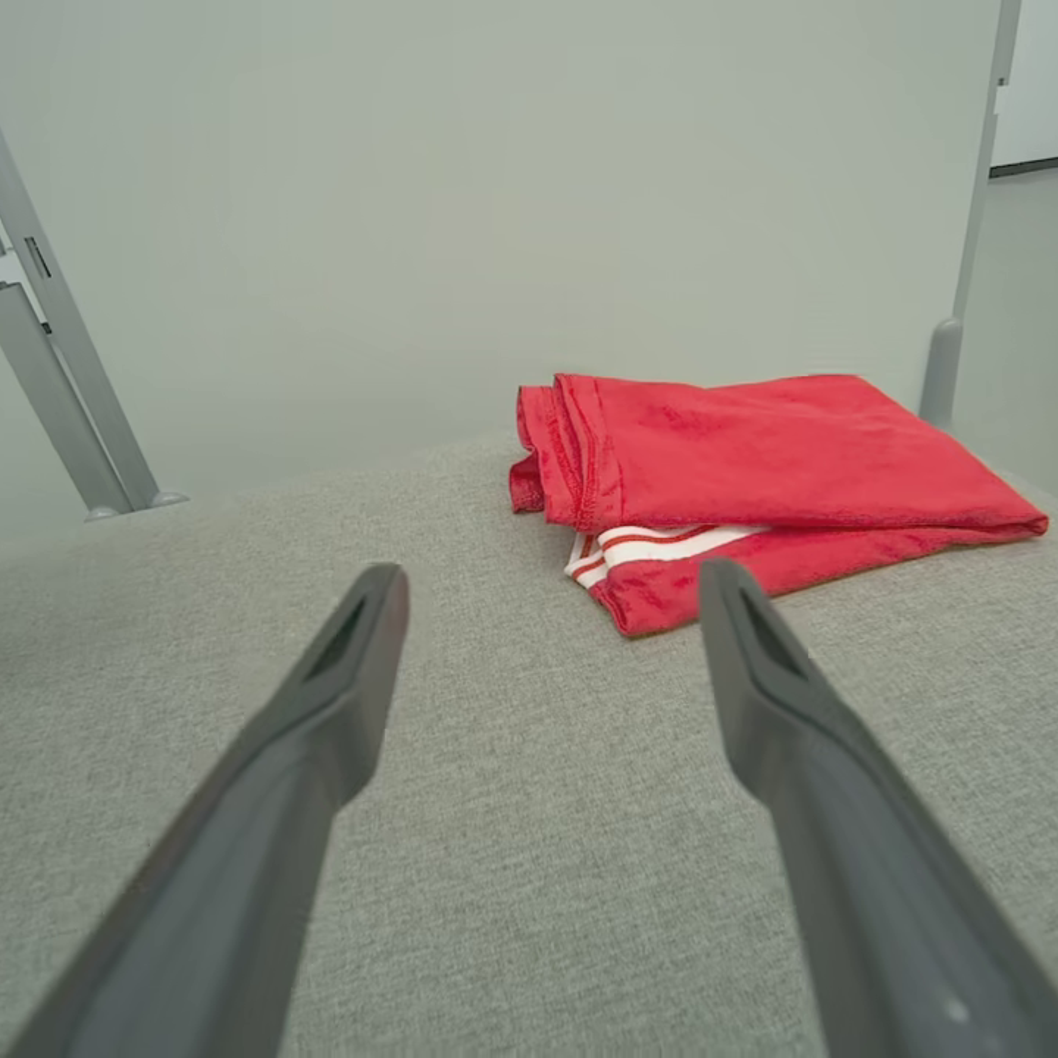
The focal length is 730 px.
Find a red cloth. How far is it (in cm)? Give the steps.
Pixel: (783, 475)
Endpoints: (513, 505), (1033, 507)
Size in pixels = sqrt((1033 - 513)^2 + (507 - 505)^2) = 520 px
Physical size ≈ 23.4 cm
Depth = focal length * physical size / size in pixels = 730 * 23.4 / 520 = 32.9 cm
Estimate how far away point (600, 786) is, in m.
0.226
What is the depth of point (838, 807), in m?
0.071
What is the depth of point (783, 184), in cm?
76.0
